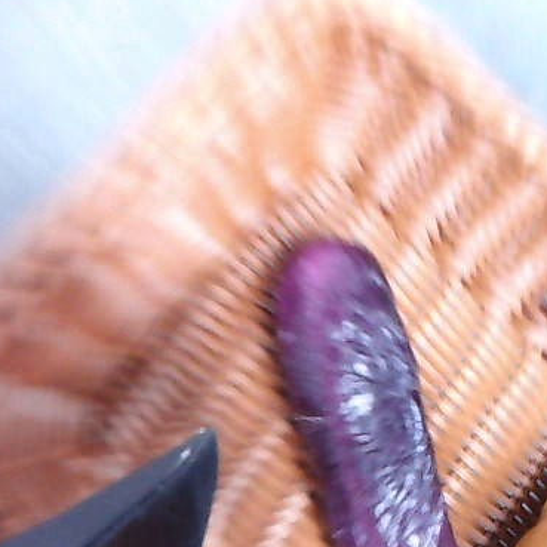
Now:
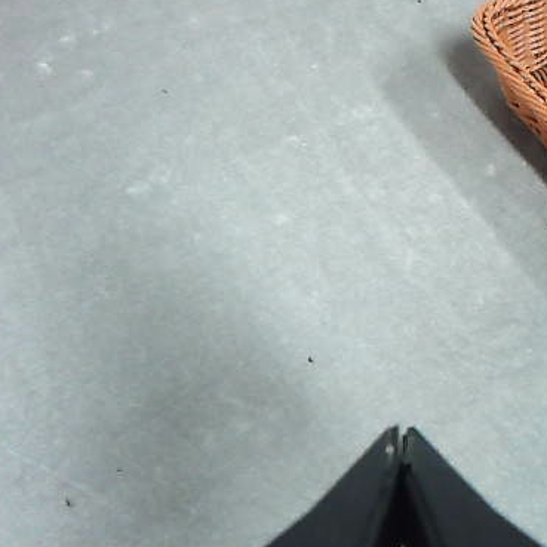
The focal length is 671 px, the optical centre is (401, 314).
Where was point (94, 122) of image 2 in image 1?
out of view
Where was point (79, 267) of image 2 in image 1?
out of view
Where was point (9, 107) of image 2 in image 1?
out of view
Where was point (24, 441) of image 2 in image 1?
out of view
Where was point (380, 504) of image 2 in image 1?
on the gripper
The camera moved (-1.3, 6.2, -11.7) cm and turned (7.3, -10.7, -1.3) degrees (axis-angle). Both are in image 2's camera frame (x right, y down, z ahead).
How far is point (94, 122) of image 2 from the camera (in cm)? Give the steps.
In image 1: out of view, so can't triangulate
Estimated depth ≈ 47.7 cm
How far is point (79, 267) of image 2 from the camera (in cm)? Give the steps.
In image 1: out of view, so can't triangulate
Estimated depth ≈ 42.0 cm
